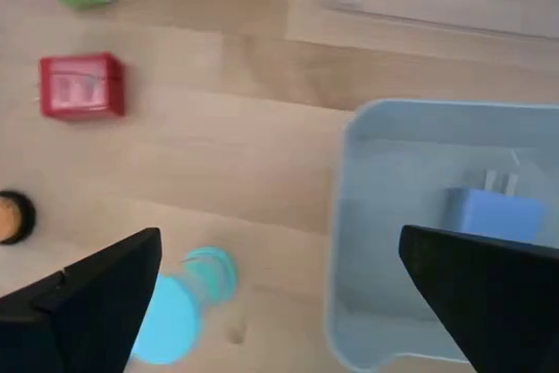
To aim directly at the mint-green hourglass, the end effector must shift, in its own camera frame, down.
The side offset from the fingertips to the grey tray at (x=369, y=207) works out to 0.073 meters to the right.
The horizontal offset in the image from the tool tip to the blue plug block is 0.137 meters to the right.
